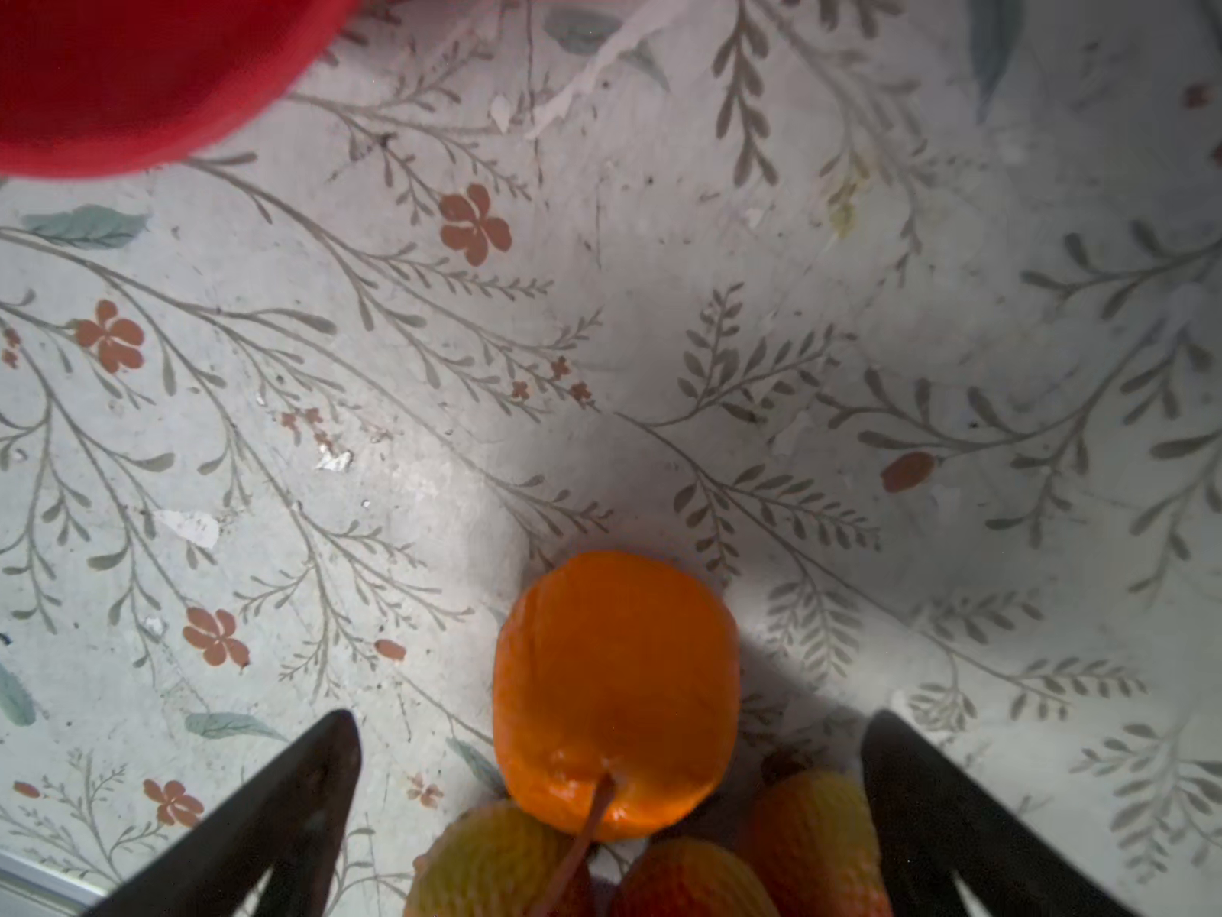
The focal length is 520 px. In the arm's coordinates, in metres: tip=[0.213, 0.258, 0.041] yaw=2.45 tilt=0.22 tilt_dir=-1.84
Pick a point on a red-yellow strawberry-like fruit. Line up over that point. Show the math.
Red-yellow strawberry-like fruit: at (809, 842)
Spot straight below the gripper: (607, 740)
Gap right in the image ≈ 0.042 m
Gap up in the image ≈ -0.032 m
Image right, in the arm's axes = (cos(yaw), sin(yaw)) = (cos(2.45), sin(2.45)) = (-0.770, 0.638)
Image up, in the arm's axes = (-sin(yaw), cos(yaw)) = (-0.638, -0.770)
Move = gap right × image right + gap up × image up = 0.042 × (-0.770, 0.638) + (-0.032) × (-0.638, -0.770) = (-0.012, 0.051) m
Target = tip + move = (0.213, 0.258) + (-0.012, 0.051) = (0.201, 0.309) m
Distance to move = √((-0.012)² + 0.051²) = 0.052 m
Lined up already (within 0.02 m)? 0.052 ≥ 0.02, so no
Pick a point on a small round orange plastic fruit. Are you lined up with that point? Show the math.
Small round orange plastic fruit: at (616, 679)
Spot straight below the gripper: (607, 740)
Gap right in the image ≈ 0.001 m
Gap up in the image ≈ 0.014 m
Image right, in the arm's axes = (cos(yaw), sin(yaw)) = (cos(2.45), sin(2.45)) = (-0.770, 0.638)
Image up, in the arm's axes = (-sin(yaw), cos(yaw)) = (-0.638, -0.770)
Move = gap right × image right + gap up × image up = 0.001 × (-0.770, 0.638) + 0.014 × (-0.638, -0.770) = (-0.010, -0.010) m
Target = tip + move = (0.213, 0.258) + (-0.010, -0.010) = (0.203, 0.248) m
Distance to move = √((-0.010)² + (-0.010)²) = 0.014 m
Lined up (within 0.02 m)? 0.014 < 0.02, so yes
